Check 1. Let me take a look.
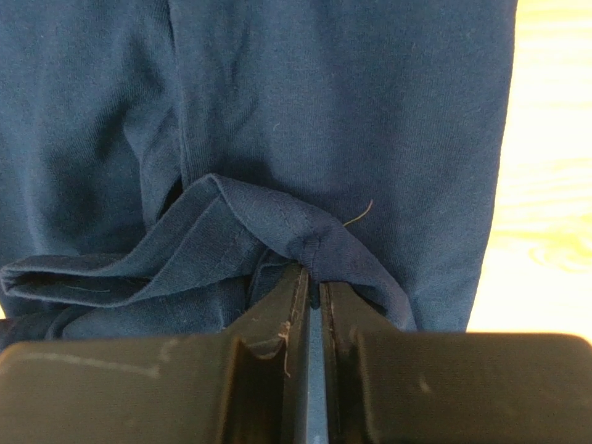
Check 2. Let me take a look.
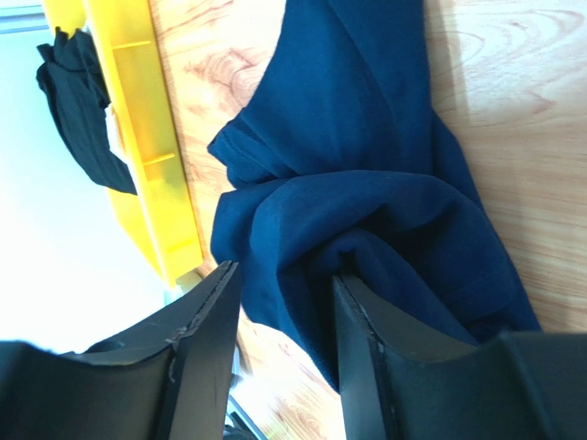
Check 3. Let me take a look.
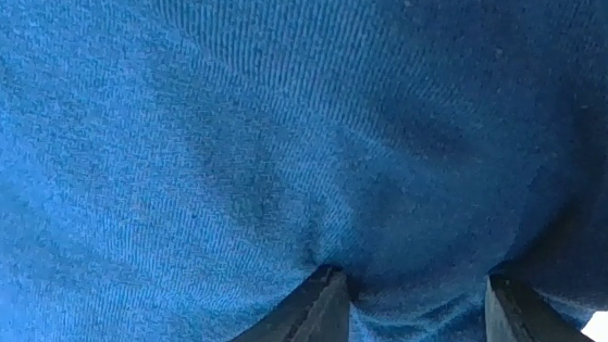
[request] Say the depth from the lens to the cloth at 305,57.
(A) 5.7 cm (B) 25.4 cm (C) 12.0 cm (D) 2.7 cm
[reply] C
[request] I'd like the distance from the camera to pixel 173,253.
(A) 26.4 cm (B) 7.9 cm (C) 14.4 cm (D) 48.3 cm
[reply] C
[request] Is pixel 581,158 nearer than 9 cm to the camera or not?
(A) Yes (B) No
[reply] B
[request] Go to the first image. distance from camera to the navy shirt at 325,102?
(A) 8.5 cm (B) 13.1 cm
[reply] B
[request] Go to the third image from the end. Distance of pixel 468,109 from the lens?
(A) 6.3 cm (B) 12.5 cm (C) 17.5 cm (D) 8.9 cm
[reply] B
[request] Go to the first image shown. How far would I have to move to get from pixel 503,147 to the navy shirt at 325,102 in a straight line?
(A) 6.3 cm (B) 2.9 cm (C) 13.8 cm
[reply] A
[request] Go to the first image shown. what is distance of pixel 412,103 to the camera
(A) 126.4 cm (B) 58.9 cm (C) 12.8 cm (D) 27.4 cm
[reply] C
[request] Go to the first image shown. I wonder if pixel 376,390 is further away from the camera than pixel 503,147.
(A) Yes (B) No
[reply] B
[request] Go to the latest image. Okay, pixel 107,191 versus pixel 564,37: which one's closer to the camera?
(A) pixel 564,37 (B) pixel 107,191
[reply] A
